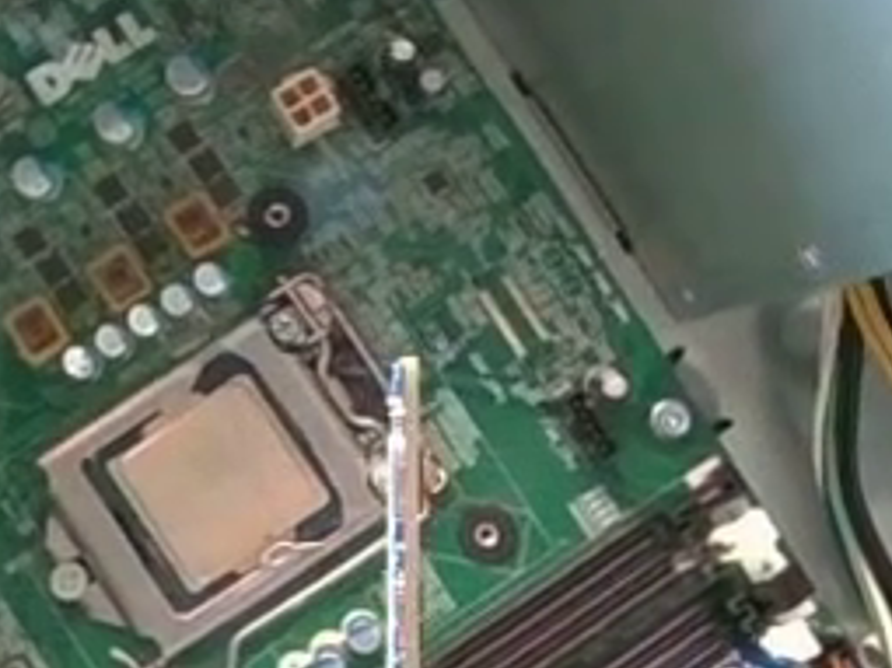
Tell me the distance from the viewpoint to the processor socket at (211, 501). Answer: 0.265 m.
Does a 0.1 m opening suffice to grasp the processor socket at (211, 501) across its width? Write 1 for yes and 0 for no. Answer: 1
